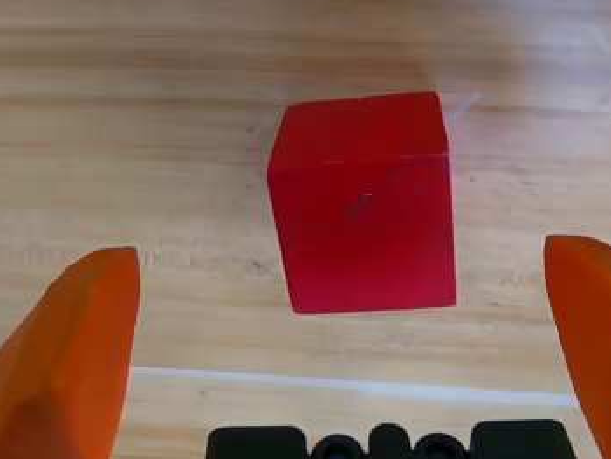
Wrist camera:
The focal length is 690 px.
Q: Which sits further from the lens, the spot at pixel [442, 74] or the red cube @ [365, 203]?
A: the spot at pixel [442, 74]
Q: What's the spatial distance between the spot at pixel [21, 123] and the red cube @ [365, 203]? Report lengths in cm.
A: approximately 10.7 cm
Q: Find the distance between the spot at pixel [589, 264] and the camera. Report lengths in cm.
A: approximately 12.2 cm
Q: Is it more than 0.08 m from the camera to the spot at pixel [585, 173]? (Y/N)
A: Y
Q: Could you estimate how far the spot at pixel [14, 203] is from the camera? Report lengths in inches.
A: approximately 8.2 in
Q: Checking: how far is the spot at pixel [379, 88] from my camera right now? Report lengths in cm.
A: approximately 18.0 cm
